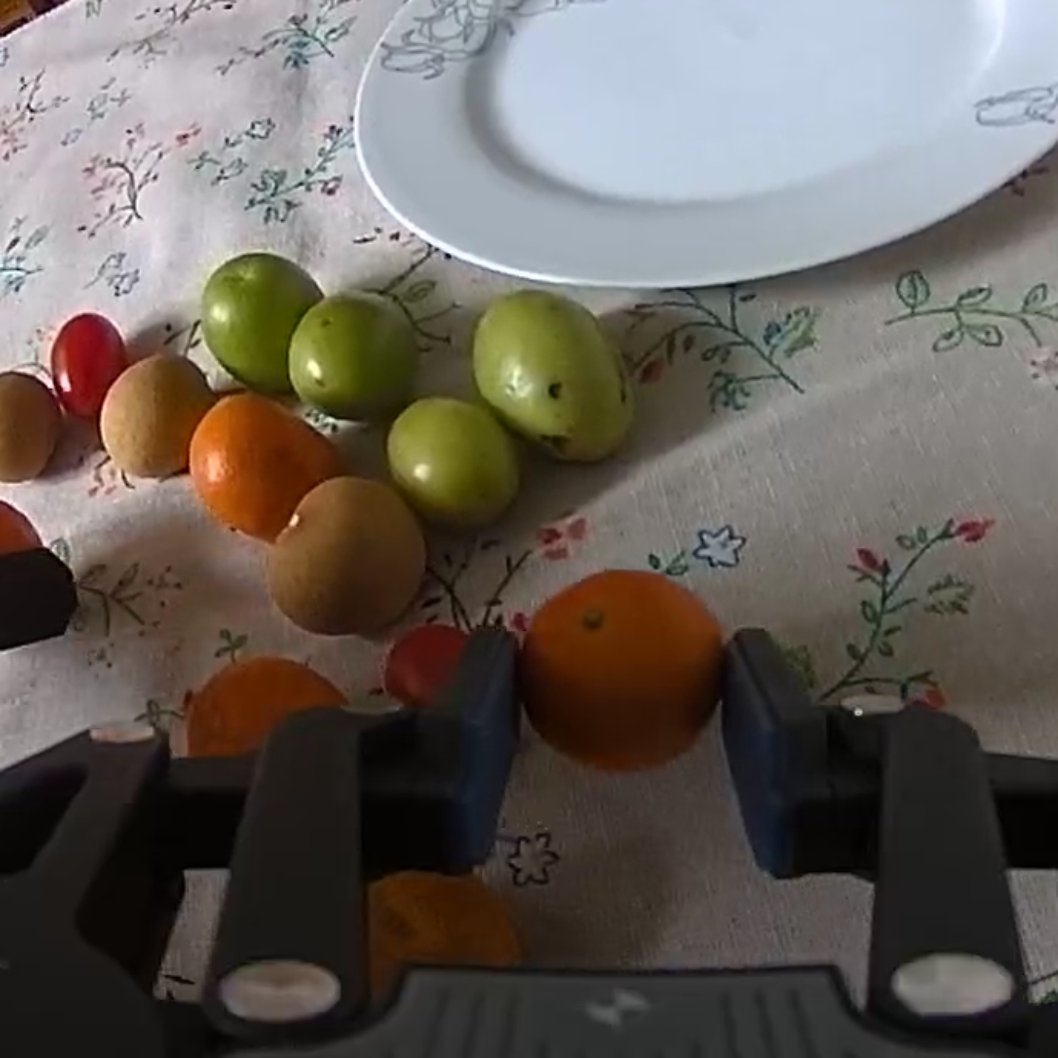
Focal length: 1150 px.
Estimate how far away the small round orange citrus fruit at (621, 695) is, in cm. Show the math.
Actual size: about 2.4 cm
Edge pixels: (621, 571), (621, 768)
Apparent size = 768 - 571 = 197 px
Distance from the camera = focal length * actual size / apparent size = 1150 * 2.4 / 197 = 14.0 cm
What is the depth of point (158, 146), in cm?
35.5
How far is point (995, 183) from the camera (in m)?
0.224
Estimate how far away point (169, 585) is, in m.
0.234
